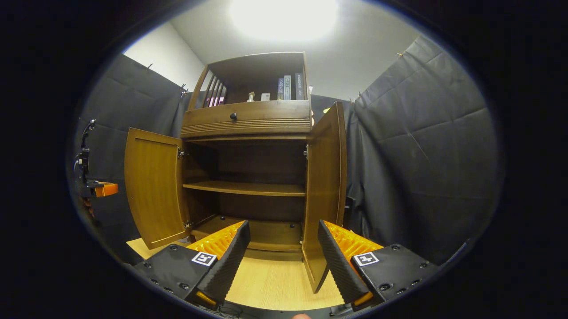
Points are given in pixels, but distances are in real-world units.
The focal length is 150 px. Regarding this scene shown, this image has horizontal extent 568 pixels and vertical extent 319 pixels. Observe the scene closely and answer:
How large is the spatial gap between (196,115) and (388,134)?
3.840 ft

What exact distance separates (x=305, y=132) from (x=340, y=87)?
4.944ft

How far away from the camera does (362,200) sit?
41.27 inches

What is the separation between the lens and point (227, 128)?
0.50 meters

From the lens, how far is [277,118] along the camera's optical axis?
0.50 meters

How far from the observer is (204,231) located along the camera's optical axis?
1.661 feet

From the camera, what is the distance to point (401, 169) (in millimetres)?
678

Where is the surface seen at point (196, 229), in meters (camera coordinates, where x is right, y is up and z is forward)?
(-0.420, -0.357, 0.511)

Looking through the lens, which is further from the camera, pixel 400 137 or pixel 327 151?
pixel 400 137

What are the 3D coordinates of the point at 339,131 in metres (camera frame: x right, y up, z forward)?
(0.088, 0.057, 0.212)

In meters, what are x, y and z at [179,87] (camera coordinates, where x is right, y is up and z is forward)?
(-1.102, 0.899, 0.982)

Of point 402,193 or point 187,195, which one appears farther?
point 402,193

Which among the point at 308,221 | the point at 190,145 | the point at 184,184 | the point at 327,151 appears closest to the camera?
the point at 327,151

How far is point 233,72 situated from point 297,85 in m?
0.46

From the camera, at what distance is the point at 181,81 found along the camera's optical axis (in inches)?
40.28

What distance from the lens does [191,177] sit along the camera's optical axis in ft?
1.87

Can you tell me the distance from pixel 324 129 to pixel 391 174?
2.709ft

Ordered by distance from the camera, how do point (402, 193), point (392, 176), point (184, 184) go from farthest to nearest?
point (392, 176) > point (402, 193) > point (184, 184)

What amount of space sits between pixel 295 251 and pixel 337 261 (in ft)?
1.78

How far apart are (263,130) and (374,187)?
951 millimetres

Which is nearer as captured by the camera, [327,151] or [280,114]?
[327,151]

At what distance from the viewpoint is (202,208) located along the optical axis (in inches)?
24.94

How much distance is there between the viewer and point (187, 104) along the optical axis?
1065 millimetres
